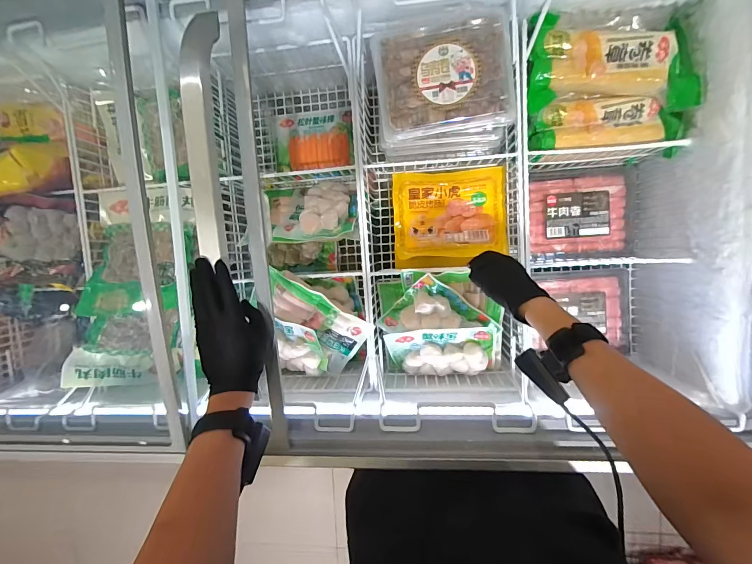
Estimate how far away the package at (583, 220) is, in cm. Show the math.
Edge pixels: (529, 215), (626, 215)
Physical span ≈ 19.4 cm
Span in the image = 626 - 529 = 97 px
Focal length ≈ 350 px
Distance from the camera = focal length × physical span / span in the image = 350 × 19.4 / 97 = 70.0 cm
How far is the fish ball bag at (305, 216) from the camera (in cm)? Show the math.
Edge pixels: (268, 216), (357, 208)
Physical span ≈ 17.9 cm
Span in the image = √((357 - 268)² + (216 - 208)²) = 89 px
Distance from the camera = focal length × physical span / span in the image = 350 × 17.9 / 89 = 70.4 cm
